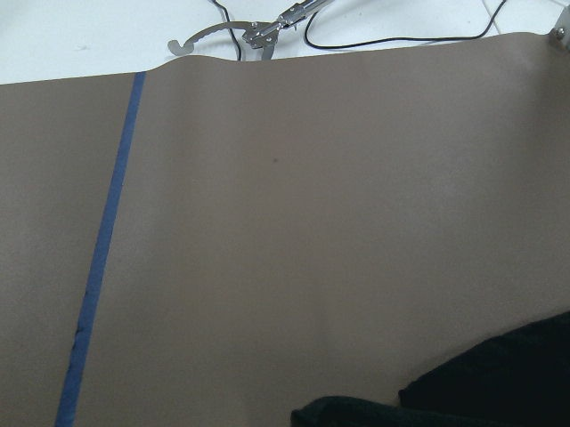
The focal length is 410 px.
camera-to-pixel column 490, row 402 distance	214 mm
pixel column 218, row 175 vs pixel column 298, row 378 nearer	pixel column 298, row 378
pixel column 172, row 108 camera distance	350 mm
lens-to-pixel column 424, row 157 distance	304 mm
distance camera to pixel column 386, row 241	271 mm
